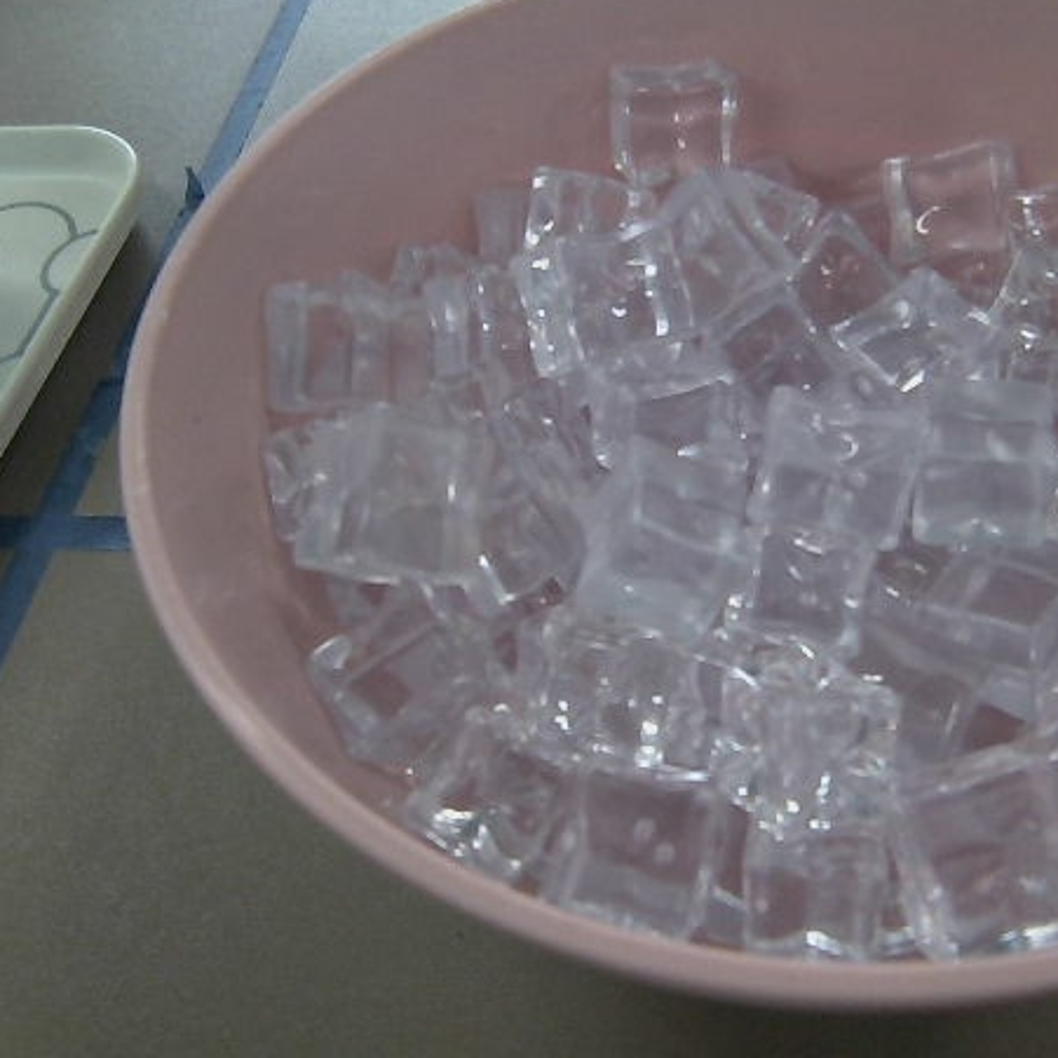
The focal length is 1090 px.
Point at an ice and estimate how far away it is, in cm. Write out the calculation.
Pixel: (674, 113)
Opposite edges: (609, 127), (736, 119)
Apparent size = sqrt((736 - 609)^2 + (127 - 119)^2) = 127 px
True size ≈ 2.7 cm
Depth = focal length * true size / apparent size = 1090 * 2.7 / 127 = 23.2 cm
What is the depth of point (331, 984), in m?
0.20
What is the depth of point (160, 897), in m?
0.21
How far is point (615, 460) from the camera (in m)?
0.18
